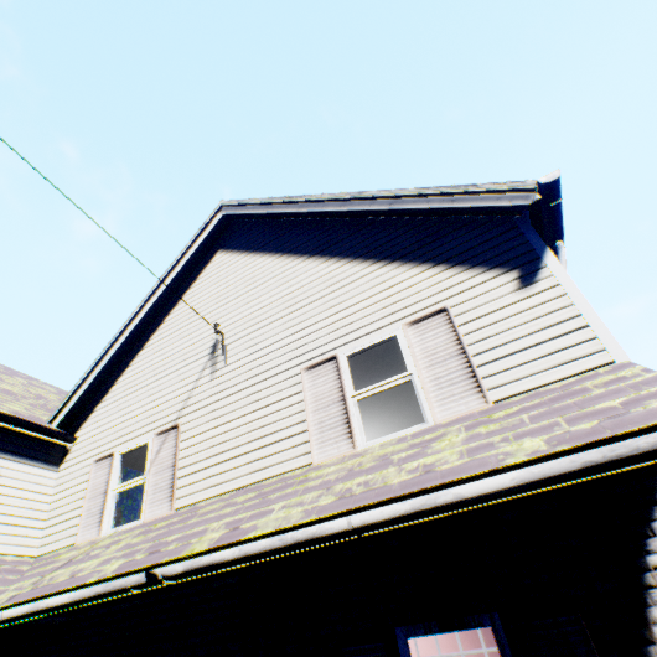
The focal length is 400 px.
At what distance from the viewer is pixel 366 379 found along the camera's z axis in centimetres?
811

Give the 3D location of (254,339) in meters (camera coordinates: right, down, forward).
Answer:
(-1.37, 0.20, 7.26)

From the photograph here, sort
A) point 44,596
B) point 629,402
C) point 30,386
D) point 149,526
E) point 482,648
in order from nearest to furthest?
point 629,402, point 44,596, point 149,526, point 482,648, point 30,386

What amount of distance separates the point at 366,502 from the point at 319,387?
8.53ft

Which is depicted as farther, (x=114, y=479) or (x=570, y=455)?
(x=114, y=479)

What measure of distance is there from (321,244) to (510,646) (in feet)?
21.0

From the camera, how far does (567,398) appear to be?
391cm

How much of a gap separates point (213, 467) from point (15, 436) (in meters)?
4.84

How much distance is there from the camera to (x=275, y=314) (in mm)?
7326

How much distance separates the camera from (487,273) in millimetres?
5607

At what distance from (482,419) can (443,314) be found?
5.69ft

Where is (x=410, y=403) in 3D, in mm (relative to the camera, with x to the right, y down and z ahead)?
(1902, 1748, 9208)

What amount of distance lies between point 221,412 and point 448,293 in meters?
4.15

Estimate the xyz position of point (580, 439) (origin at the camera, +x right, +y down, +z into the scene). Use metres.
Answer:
(1.89, 0.84, 3.03)

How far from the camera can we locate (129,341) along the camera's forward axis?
9090 millimetres

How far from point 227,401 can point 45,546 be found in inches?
186

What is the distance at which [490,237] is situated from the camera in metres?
5.90

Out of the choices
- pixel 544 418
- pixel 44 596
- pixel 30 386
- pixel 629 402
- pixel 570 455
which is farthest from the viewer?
pixel 30 386

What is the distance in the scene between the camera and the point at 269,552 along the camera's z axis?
350 cm

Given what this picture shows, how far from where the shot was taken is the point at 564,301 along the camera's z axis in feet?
16.1

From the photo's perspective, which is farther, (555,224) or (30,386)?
(30,386)

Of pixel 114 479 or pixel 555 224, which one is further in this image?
pixel 114 479

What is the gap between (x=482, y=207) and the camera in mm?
5752
